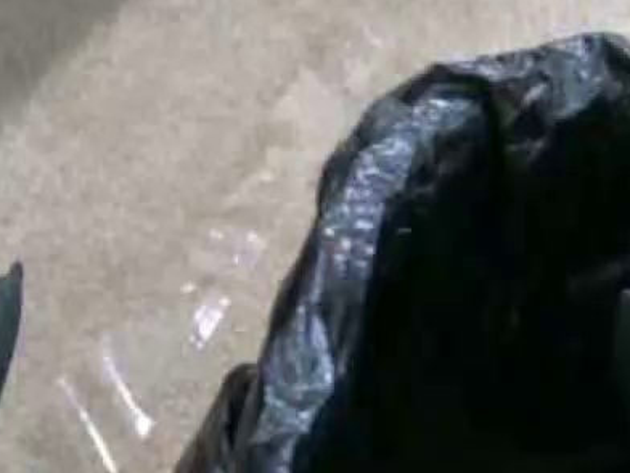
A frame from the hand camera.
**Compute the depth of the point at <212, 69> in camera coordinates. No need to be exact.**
In this image, the depth of the point at <212, 69> is roughly 0.56 meters.

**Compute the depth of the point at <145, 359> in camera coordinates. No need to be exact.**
In this image, the depth of the point at <145, 359> is roughly 0.44 meters.

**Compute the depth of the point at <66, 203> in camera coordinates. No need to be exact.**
In this image, the depth of the point at <66, 203> is roughly 0.47 meters.

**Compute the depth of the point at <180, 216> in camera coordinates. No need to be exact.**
In this image, the depth of the point at <180, 216> is roughly 0.49 meters.

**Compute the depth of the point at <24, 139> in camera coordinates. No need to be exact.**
In this image, the depth of the point at <24, 139> is roughly 0.48 meters.

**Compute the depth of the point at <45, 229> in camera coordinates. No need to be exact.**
In this image, the depth of the point at <45, 229> is roughly 0.45 meters.

